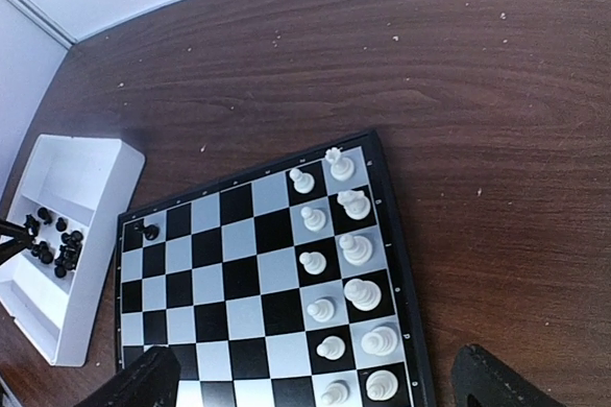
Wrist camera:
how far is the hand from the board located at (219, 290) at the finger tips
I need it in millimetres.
about 192 mm
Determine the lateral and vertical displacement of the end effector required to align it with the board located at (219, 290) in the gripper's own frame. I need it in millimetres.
74 mm left, 98 mm down
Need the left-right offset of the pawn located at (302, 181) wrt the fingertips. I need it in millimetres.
7 mm left
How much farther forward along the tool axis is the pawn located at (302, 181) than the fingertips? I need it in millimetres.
about 181 mm
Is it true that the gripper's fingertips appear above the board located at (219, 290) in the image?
no
